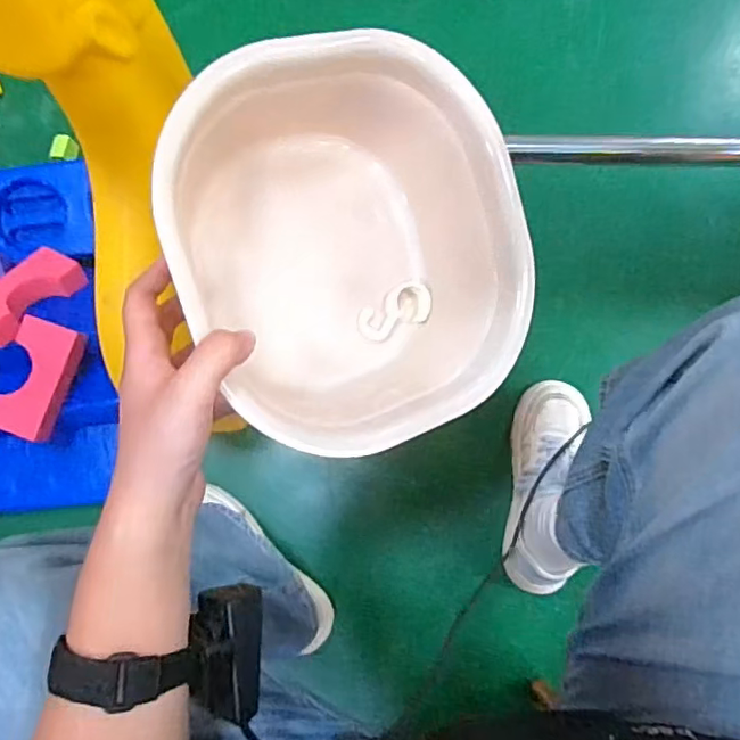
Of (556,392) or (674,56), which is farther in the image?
(674,56)

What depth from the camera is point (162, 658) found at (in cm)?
34.8

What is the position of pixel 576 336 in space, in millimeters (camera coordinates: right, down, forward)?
(297, -48, 952)

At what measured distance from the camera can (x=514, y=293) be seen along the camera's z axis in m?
0.465

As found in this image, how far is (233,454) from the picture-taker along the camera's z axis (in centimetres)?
92.0

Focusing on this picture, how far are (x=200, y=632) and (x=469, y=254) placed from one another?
0.310m

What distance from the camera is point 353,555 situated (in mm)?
929

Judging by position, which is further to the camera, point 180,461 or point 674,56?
point 674,56

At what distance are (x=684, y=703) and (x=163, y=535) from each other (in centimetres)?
35.3

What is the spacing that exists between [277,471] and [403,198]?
0.538 meters

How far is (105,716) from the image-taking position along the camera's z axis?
1.065 feet

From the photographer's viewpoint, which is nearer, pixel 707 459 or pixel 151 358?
pixel 151 358

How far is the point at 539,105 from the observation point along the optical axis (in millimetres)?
1052

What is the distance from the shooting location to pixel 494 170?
0.451 m

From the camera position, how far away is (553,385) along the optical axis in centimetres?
86.8

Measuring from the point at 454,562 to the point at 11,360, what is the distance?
0.644 metres

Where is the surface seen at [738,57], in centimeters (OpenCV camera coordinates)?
(55.1, -46.8, 99.1)

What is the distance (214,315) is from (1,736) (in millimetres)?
268

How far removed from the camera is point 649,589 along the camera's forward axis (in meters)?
0.456

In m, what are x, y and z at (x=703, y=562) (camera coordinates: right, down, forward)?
(0.213, 0.124, 0.424)

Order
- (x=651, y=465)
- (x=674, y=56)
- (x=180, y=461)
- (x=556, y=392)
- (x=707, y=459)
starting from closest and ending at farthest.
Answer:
(x=180, y=461) → (x=707, y=459) → (x=651, y=465) → (x=556, y=392) → (x=674, y=56)

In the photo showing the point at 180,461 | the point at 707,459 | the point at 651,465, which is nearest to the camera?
the point at 180,461
